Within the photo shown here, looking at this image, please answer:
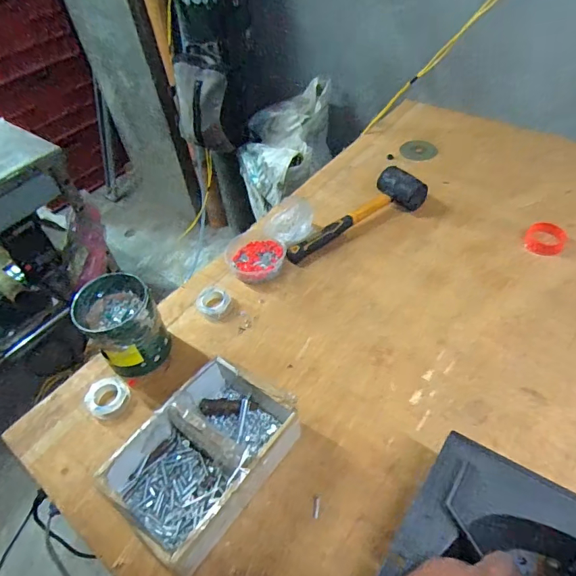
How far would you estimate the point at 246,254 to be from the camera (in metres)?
0.830

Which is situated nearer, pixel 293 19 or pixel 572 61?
pixel 572 61

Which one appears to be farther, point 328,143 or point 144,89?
point 144,89

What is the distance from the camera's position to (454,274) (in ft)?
2.527

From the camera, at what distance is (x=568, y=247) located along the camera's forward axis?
2.551ft

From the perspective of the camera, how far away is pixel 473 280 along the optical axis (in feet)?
2.479

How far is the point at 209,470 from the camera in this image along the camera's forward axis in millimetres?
552

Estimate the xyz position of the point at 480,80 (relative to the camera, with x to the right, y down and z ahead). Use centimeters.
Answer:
(50.3, -54.4, 113.1)

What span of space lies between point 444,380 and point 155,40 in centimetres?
159.9

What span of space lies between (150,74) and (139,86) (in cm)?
10.5

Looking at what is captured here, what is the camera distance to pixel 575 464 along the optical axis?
1.787 ft

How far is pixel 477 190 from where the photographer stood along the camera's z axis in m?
0.920

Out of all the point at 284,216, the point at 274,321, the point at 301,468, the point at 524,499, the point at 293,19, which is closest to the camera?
the point at 524,499

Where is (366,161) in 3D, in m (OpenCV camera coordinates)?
(0.186, -0.303, 1.032)

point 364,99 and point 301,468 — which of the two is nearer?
point 301,468

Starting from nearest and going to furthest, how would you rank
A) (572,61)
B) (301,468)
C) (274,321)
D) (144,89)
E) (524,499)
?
(524,499) → (301,468) → (274,321) → (572,61) → (144,89)

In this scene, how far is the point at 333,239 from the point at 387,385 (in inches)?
12.71

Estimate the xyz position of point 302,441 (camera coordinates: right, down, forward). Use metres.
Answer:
(0.020, 0.210, 0.591)

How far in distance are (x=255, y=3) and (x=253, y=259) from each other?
0.871m

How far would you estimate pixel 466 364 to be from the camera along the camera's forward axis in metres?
0.649

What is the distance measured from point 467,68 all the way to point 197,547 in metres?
1.219

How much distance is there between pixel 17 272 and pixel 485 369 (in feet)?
5.499

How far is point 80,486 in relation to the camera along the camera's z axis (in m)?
0.585
